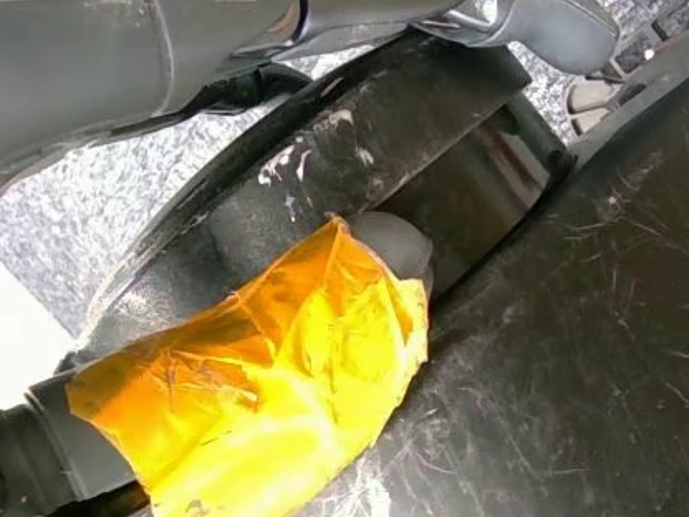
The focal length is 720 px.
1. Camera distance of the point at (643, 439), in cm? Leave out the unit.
12.3
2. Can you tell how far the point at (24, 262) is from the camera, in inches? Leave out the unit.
68.2
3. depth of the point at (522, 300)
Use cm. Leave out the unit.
12.3
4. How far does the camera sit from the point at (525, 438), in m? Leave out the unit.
0.119
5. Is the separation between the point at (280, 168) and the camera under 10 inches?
Yes
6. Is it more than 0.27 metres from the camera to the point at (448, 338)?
No
